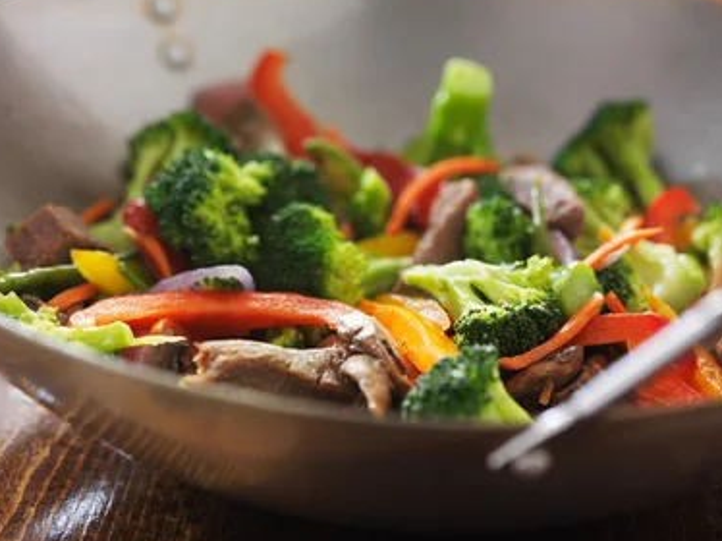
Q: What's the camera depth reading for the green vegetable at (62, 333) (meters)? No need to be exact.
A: 0.56
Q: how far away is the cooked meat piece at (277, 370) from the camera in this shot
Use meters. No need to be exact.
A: 0.55
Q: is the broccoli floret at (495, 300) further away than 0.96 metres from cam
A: No
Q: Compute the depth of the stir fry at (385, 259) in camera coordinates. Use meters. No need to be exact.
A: 0.65
